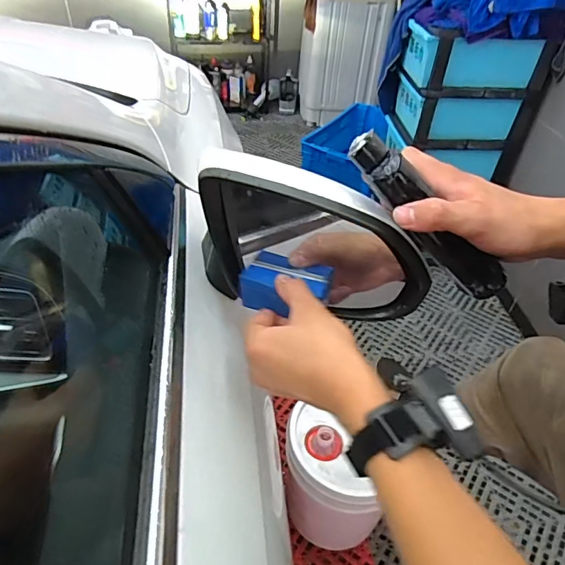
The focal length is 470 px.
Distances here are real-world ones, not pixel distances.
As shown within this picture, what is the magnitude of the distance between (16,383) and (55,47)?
1.257 meters

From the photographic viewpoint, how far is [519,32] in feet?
4.568

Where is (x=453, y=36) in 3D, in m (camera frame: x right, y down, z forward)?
(0.515, -0.740, 1.400)

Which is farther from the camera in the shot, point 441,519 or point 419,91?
point 419,91

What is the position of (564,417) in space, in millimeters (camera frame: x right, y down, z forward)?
(341, 163, 562)

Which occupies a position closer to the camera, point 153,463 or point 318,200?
point 153,463

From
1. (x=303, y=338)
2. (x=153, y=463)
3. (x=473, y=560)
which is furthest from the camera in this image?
(x=303, y=338)

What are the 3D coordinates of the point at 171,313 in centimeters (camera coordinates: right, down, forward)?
(-10.5, 2.9, 43.8)

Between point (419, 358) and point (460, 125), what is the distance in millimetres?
831

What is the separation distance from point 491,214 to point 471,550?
0.721ft

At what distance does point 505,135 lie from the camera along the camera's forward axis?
1.645 metres

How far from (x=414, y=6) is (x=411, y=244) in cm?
150.7

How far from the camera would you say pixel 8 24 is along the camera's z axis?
1.357 metres

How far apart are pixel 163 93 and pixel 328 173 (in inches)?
36.01

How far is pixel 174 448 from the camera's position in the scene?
0.346 metres

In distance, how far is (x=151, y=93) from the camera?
55.76 inches

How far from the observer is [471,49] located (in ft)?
4.682

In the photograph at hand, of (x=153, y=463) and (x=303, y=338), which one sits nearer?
(x=153, y=463)

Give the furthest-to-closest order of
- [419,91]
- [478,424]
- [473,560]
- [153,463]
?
1. [419,91]
2. [478,424]
3. [153,463]
4. [473,560]

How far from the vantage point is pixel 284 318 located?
1.474 ft

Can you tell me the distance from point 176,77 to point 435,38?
2.605ft

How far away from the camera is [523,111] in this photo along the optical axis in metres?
1.594

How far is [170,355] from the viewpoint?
1.317 feet
